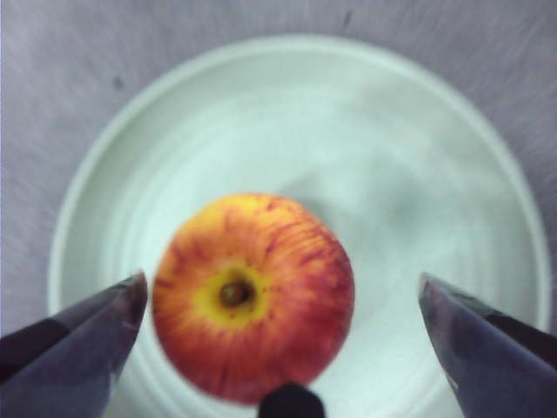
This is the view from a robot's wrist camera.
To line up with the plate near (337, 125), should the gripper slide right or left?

Right

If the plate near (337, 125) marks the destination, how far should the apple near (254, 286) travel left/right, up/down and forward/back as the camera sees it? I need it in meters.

0.035 m right, 0.064 m up, 0.069 m forward

